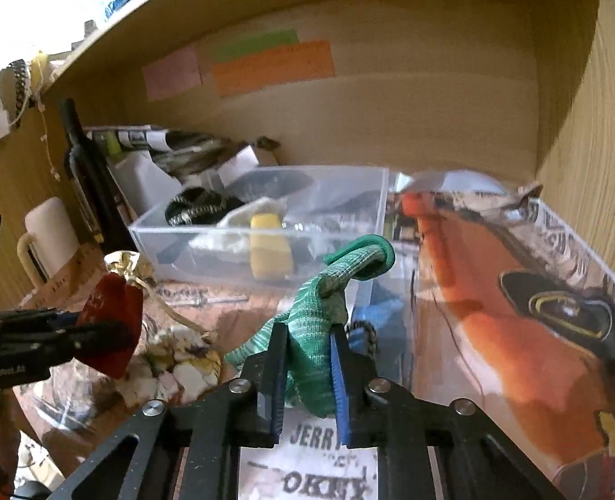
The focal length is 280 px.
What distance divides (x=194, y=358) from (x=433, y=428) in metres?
0.167

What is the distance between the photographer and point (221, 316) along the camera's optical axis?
0.779 feet

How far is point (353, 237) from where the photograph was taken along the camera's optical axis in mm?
195

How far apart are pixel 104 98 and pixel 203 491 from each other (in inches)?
26.60

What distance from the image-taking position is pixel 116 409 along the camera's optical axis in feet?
0.492

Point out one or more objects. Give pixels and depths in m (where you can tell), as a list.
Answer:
- green knit glove [326,300]: 0.132 m
- printed paper table cover [331,486]: 0.103 m
- floral pouch [177,368]: 0.168 m
- white mug [46,232]

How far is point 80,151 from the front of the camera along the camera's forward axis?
298 millimetres

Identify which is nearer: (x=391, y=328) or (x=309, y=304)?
(x=309, y=304)

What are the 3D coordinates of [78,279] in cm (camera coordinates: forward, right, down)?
(34.8, -38.2, 4.2)

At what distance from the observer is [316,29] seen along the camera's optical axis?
32.0cm

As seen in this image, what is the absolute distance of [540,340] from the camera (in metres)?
0.149

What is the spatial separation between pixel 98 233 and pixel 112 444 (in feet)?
1.360

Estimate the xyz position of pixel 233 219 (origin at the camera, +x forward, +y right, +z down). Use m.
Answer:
(0.296, -0.080, -0.034)

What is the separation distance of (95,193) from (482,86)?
0.589m

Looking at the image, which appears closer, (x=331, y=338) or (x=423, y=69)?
(x=331, y=338)

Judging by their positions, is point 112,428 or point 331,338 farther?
point 112,428

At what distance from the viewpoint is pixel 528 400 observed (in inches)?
4.53

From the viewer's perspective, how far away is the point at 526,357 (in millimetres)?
141
